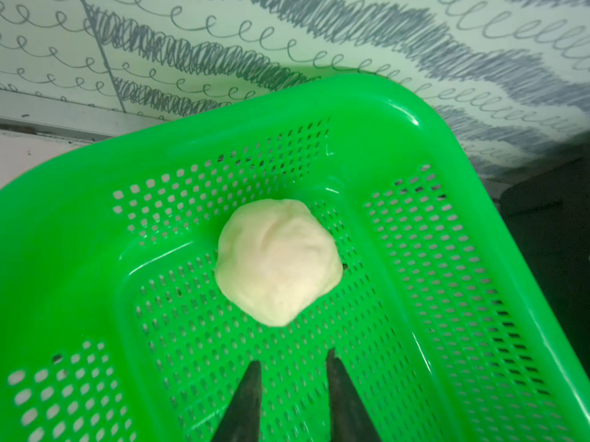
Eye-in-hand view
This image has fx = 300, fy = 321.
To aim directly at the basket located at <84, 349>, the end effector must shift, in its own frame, down.
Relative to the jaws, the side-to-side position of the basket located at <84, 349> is 0.111 m left.
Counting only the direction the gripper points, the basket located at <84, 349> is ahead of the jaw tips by 0.045 m.
